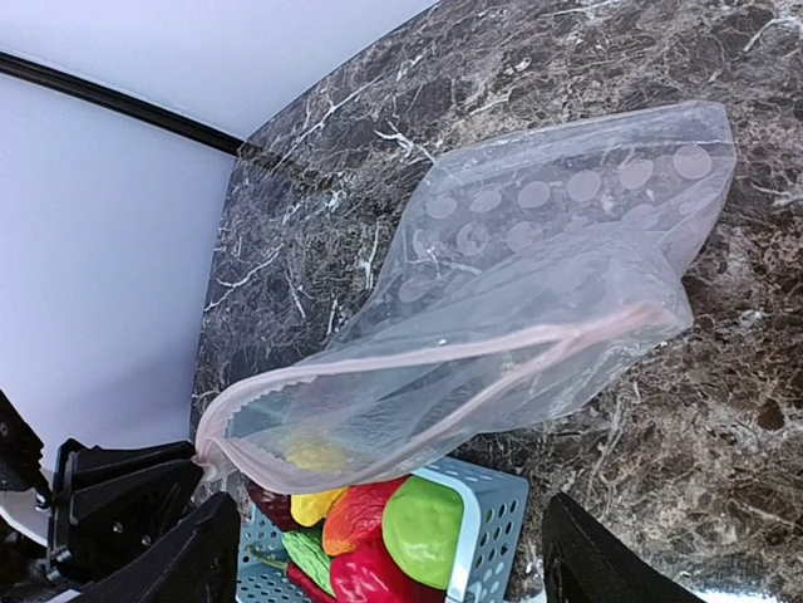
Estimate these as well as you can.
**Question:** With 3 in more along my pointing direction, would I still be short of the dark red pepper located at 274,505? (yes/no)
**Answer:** yes

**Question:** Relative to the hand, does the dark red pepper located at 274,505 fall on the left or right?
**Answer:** In the photo, the dark red pepper located at 274,505 is found to the left of the gripper.

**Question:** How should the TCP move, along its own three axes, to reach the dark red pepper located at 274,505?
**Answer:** In the end effector's own frame, reaching the dark red pepper located at 274,505 takes a move of 4.2 in to the left, 9.1 in down and 7.0 in forward.

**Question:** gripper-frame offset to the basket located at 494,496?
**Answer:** In the gripper frame, the offset from the fingertips to the basket located at 494,496 is 2.3 in to the right, 4.1 in down and 3.5 in forward.

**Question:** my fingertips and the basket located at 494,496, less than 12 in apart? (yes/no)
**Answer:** yes

